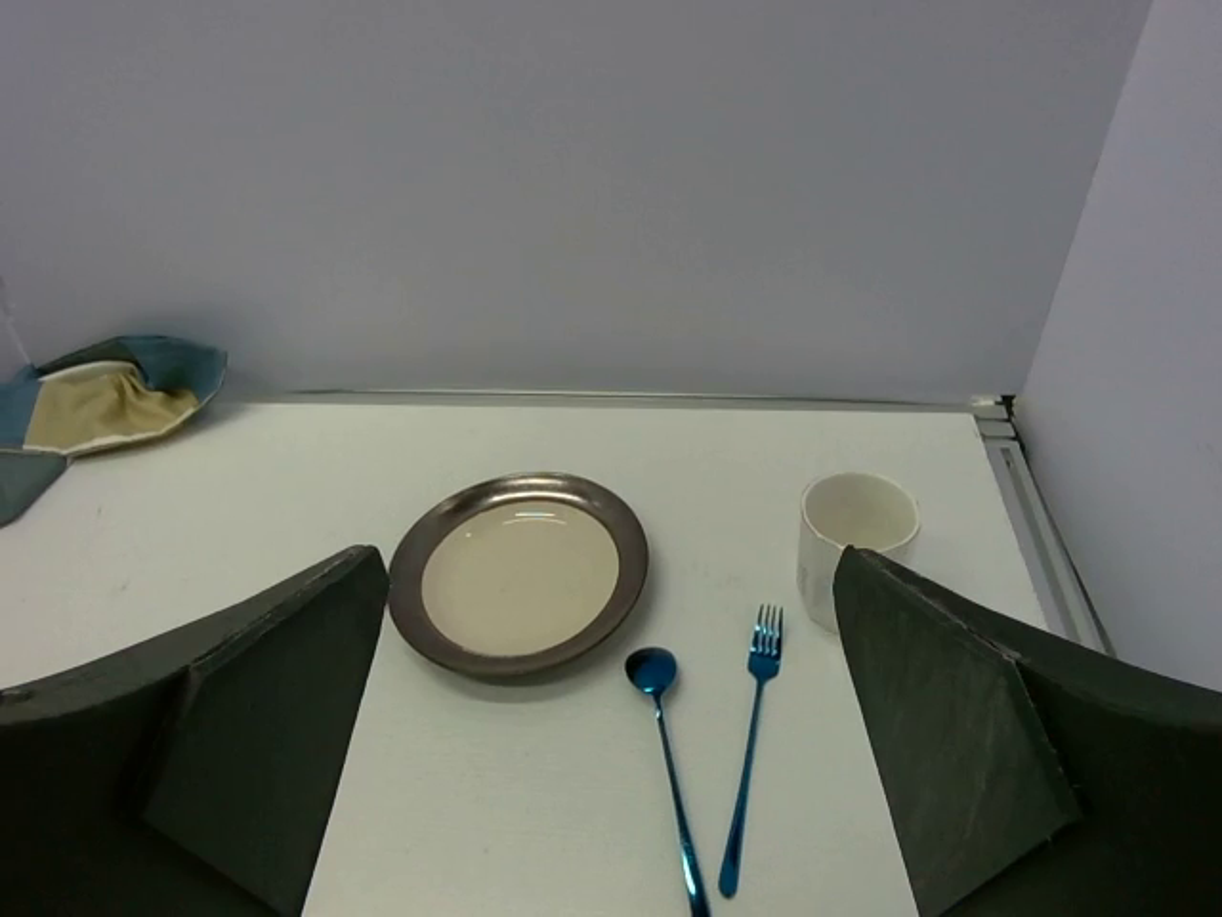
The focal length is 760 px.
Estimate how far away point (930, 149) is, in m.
0.644
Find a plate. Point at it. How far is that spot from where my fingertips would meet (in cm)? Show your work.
Where the fingertips would meet: pixel (604, 561), depth ≈ 14.9 cm
Plate: pixel (524, 568), depth ≈ 66.9 cm
Forward = object depth - fingertip depth = 66.9 - 14.9 = 52.0 cm
Right of the fingertips ≈ -7.1 cm
Down from the fingertips ≈ 7.9 cm
Distance = √(forward² + right² + down²) = √(52.0² + (-7.1)² + 7.9²) = 53.1 cm
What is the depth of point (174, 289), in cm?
85.9
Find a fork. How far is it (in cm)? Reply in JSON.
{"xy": [770, 625], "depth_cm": 59.4}
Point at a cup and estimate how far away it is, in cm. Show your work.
Location: (854, 507)
Edge pixels: (798, 584), (893, 482)
Apparent span = √((893 - 798)² + (584 - 482)²) = 139 px
True span ≈ 10.4 cm
Depth = focal length · true span / apparent span = 760 · 10.4 / 139 = 56.9 cm
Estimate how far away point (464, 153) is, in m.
0.704
